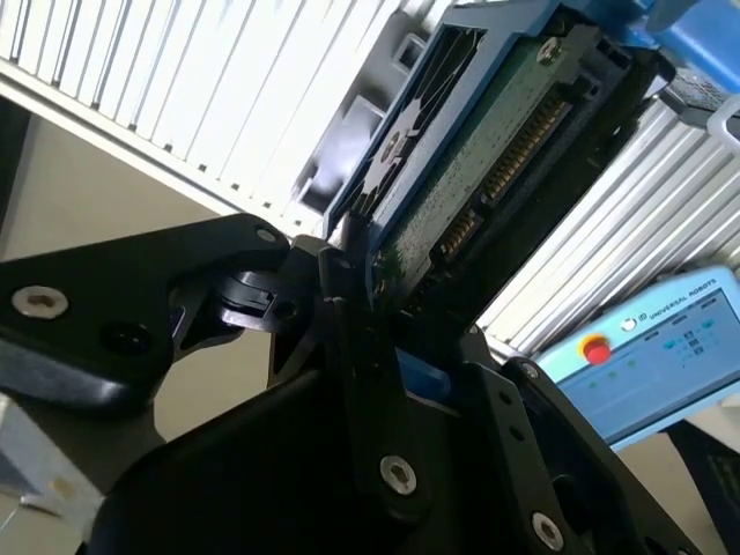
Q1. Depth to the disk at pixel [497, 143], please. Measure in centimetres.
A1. 10.5

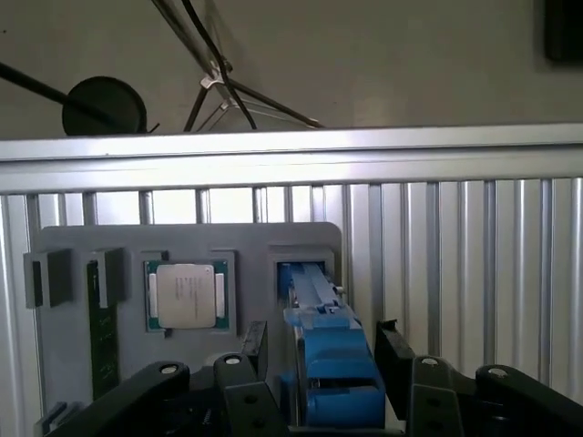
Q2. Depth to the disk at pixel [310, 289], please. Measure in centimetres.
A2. 17.7

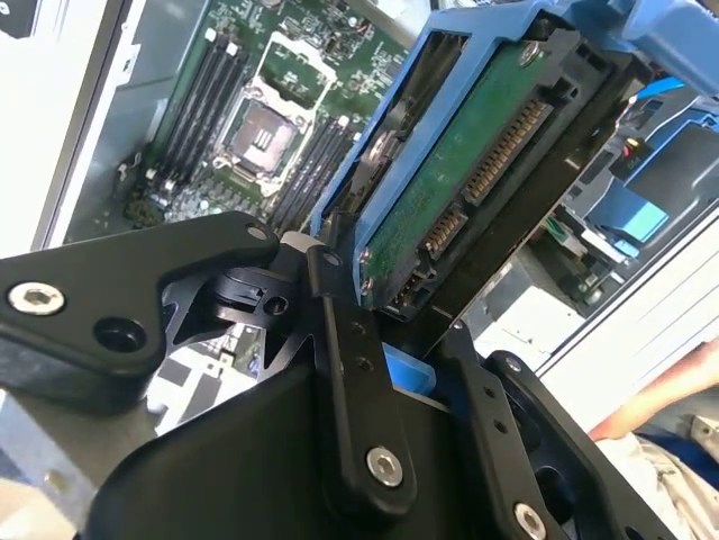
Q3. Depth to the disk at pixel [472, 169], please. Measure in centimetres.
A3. 10.0

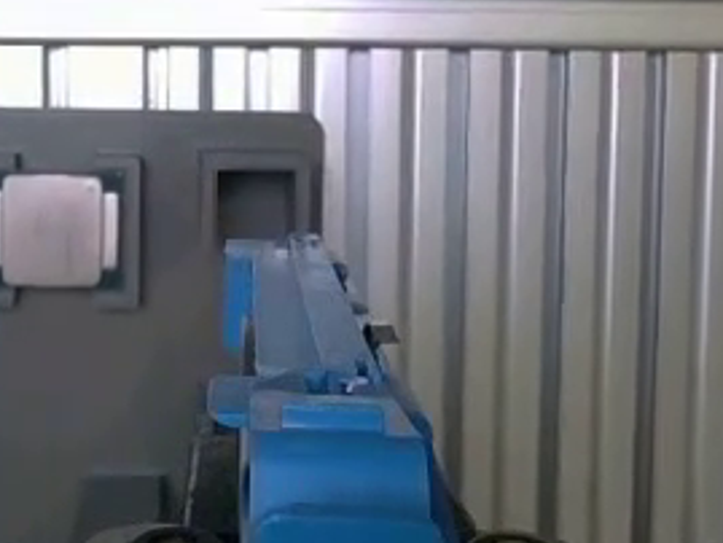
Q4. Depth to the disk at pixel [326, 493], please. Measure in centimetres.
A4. 11.8

